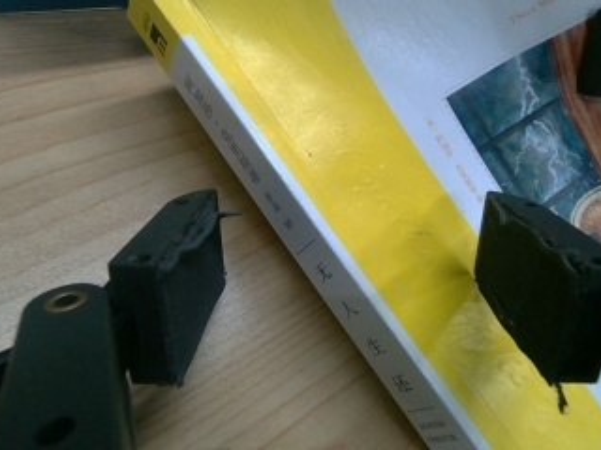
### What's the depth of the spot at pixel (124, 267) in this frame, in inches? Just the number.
2.5

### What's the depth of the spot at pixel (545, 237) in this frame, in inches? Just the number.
2.9

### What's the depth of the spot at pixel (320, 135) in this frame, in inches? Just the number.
3.9

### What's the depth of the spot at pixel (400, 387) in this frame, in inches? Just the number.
3.6

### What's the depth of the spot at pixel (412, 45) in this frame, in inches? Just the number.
4.4

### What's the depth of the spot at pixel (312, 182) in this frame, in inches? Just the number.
3.7

